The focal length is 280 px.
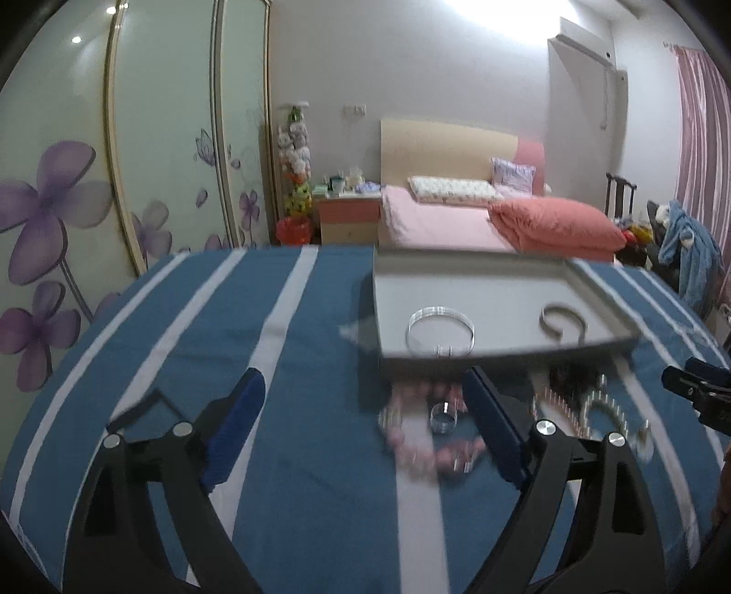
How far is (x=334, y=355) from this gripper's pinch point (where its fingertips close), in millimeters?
128

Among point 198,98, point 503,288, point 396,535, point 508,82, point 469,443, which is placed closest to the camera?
point 396,535

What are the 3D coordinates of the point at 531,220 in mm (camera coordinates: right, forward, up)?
(761, 1089, 358)

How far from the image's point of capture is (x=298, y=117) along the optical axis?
5.603ft

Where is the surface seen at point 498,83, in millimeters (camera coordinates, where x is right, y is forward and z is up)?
(1117, 1637, 1795)

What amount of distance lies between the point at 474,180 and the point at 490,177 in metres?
0.149

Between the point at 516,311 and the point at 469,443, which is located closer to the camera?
the point at 469,443

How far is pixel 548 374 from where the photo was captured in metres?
0.221

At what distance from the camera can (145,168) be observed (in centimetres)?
68.9

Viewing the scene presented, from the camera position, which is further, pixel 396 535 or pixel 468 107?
pixel 468 107

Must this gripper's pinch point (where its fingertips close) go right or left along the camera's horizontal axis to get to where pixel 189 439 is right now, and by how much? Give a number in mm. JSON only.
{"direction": "left", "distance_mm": 49}

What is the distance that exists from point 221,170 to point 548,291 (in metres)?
1.548

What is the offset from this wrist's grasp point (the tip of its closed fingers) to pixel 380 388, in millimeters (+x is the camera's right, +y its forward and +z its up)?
(13, 92, -39)

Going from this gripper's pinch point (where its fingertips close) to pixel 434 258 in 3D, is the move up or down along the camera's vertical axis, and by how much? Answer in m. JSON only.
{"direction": "up", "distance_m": 0.090}

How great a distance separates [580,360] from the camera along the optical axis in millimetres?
215

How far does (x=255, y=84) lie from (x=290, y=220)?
3.659 ft

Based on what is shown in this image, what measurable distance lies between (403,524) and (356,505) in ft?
0.104

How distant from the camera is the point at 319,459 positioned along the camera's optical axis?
168mm

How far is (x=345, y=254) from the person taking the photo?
0.434m

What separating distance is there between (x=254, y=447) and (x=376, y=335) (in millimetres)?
156

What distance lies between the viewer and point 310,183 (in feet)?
6.984

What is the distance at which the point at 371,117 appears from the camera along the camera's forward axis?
186.6 centimetres

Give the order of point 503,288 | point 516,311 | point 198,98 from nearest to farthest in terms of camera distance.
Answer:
point 516,311 < point 503,288 < point 198,98

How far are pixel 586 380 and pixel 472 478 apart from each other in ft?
0.530

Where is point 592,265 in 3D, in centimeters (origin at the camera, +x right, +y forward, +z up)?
(46.9, 43.5, 6.8)

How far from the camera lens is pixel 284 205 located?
2087 mm

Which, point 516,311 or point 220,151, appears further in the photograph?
point 220,151
